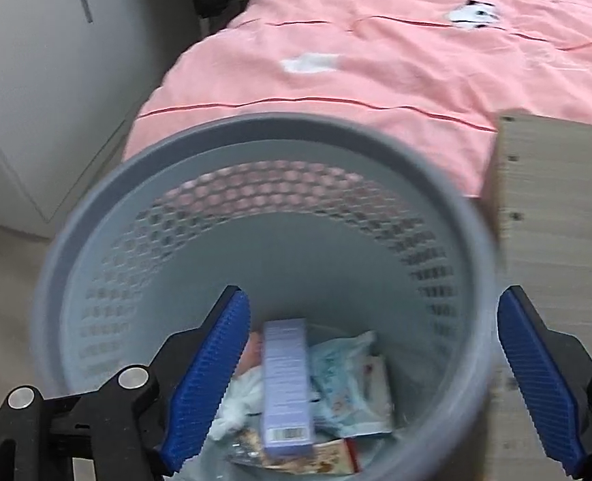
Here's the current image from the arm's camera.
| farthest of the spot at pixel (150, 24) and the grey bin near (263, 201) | the spot at pixel (150, 24) |
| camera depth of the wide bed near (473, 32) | 53 centimetres |
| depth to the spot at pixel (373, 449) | 37 centimetres |
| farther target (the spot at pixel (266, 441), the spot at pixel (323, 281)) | the spot at pixel (323, 281) |
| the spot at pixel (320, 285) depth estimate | 41 centimetres |
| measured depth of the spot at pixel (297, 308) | 44 centimetres |
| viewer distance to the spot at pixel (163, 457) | 7 centimetres |
